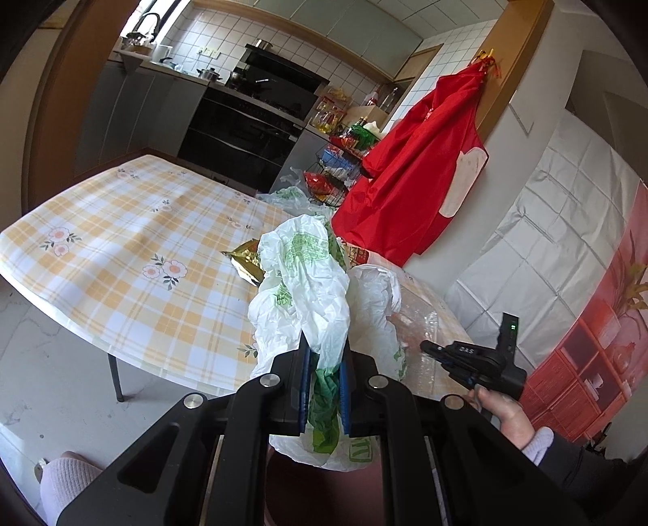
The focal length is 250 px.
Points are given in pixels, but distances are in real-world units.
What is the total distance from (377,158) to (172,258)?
2.536 feet

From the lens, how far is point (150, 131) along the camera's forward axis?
1467mm

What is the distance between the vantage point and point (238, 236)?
19.41 inches

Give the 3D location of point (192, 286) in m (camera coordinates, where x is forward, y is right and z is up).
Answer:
(0.318, -0.183, -0.025)

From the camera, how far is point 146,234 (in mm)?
331

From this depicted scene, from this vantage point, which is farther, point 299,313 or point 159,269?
point 159,269

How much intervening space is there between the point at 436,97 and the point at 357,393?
0.959 m

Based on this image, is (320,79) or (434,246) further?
(320,79)

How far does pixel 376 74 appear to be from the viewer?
1.849 metres

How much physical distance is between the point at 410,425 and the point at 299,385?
0.129 feet

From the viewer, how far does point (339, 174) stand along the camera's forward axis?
147.5 cm

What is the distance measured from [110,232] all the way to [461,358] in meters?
0.558

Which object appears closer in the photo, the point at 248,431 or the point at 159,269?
the point at 248,431

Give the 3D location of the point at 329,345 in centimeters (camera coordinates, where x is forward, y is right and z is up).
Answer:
(9.8, 0.3, -3.1)

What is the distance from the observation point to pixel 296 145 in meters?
1.851

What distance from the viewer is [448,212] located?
29.99 inches

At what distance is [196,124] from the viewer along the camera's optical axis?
1.611 meters
